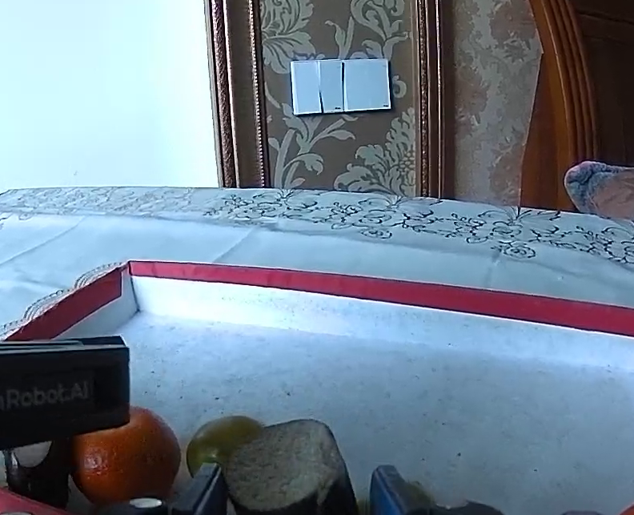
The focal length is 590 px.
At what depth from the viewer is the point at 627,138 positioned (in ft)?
3.75

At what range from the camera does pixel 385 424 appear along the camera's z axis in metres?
0.25

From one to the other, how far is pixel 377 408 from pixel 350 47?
820 mm

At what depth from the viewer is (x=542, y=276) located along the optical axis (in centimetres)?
40.8

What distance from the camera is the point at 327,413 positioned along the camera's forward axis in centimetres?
26.4

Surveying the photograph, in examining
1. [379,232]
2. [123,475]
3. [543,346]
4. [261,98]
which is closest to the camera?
[123,475]

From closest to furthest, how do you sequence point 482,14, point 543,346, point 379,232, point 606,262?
point 543,346, point 606,262, point 379,232, point 482,14

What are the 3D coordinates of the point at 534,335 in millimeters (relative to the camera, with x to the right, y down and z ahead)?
(112, 38, 292)

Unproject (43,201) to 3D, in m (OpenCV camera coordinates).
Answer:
(-0.351, -0.080, 0.715)

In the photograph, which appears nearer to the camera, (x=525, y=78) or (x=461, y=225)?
(x=461, y=225)

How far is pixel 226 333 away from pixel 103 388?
0.707ft

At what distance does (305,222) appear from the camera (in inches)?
21.72

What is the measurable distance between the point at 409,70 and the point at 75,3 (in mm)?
574

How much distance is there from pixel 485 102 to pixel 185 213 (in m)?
0.77

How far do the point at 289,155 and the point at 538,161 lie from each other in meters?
0.53

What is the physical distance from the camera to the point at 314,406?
27.0 cm

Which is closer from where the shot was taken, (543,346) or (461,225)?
(543,346)

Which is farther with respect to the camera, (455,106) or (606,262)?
(455,106)

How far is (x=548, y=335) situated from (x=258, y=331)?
16.1 cm

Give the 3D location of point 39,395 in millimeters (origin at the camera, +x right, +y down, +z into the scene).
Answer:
(-56, 27, 109)

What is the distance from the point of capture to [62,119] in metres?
0.88

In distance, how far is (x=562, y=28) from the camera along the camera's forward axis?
1.06 meters

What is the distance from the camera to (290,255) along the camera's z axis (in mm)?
464
